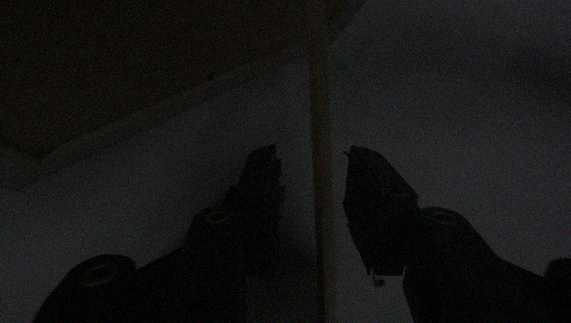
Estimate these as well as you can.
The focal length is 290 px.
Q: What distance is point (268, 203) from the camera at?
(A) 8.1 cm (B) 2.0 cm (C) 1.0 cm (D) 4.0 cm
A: A
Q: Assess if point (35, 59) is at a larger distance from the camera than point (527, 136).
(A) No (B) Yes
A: A
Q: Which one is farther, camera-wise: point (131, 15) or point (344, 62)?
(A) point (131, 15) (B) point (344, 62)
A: B
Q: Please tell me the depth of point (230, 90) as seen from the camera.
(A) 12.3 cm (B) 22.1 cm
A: B
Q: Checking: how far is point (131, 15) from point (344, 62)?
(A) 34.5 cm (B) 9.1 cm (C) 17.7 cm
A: C
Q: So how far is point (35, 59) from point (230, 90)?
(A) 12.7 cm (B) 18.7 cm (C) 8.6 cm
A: A
